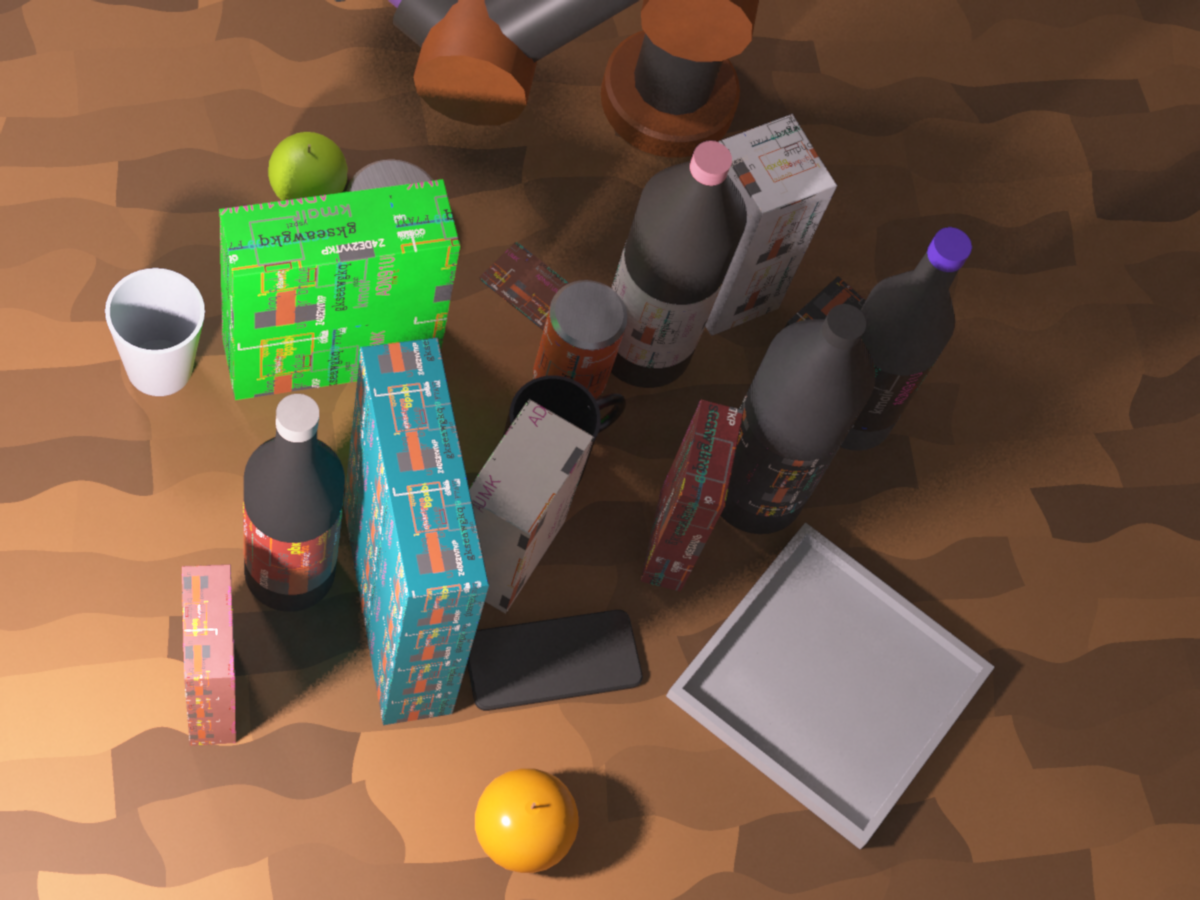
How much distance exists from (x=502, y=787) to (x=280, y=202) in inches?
19.29

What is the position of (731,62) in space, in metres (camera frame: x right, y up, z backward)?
(0.128, 0.376, -2.049)

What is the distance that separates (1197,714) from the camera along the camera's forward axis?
183.2 centimetres

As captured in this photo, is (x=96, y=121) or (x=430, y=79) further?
(x=96, y=121)

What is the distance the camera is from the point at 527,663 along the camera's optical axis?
1750 millimetres

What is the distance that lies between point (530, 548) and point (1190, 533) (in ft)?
2.08

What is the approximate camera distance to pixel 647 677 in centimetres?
177.0

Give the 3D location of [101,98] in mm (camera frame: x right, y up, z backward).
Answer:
(-455, 321, -1925)

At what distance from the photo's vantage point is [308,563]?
1657 millimetres

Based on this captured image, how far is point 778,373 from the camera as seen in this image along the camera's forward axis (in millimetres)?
1633

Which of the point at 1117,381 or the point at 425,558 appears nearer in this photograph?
the point at 425,558

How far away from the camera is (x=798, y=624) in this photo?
5.931 ft

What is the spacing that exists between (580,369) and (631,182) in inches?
10.30

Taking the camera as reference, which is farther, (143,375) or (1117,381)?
(1117,381)

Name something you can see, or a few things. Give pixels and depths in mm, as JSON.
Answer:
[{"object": "box", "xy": [774, 218], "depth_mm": 1745}]

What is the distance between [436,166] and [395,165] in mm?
58

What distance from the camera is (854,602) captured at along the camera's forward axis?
1.82 m

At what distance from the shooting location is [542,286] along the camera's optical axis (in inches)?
75.26
